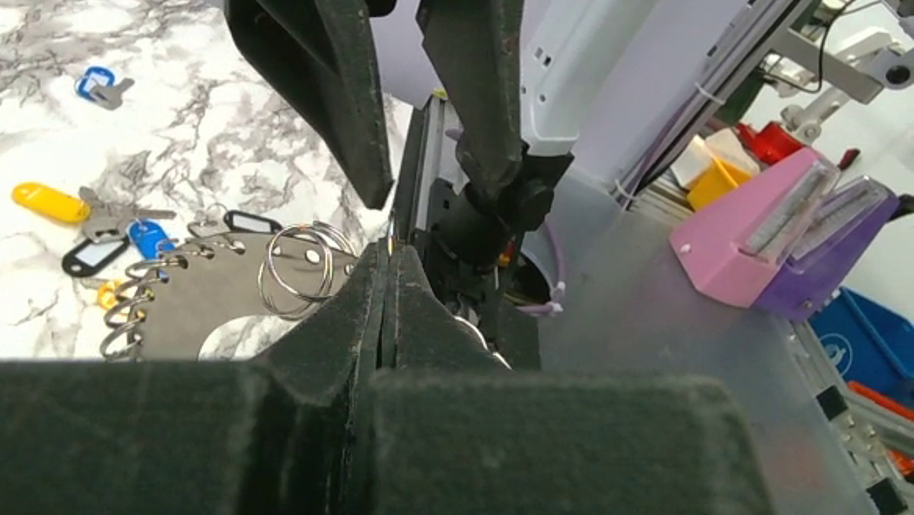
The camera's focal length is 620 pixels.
If you had to nudge the blue-tagged key at pixel (151, 238) out of the gripper's reach, which direction, left or right, in the camera frame would you nudge it?
A) left
B) right
Answer: A) left
With sorted(objs, key=lambda o: -o.x), would the yellow tag at pixel (35, 198) appear before or after a detection at the image's centre column?
A) after
B) before
Answer: A) after
